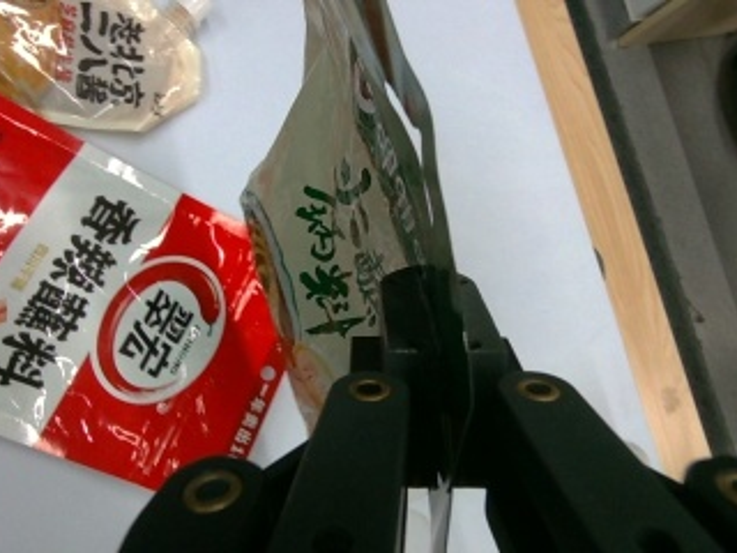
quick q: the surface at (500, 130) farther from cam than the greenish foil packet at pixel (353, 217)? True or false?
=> True
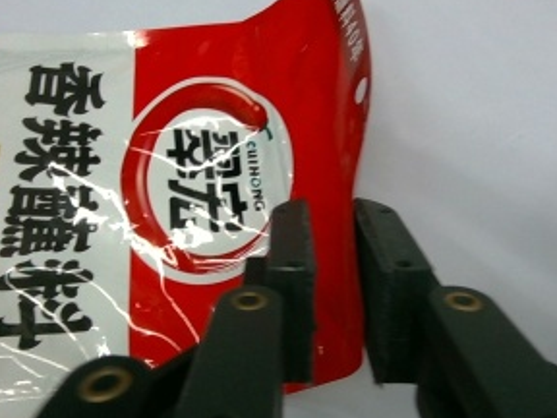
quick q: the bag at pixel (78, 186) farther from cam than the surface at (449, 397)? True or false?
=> True
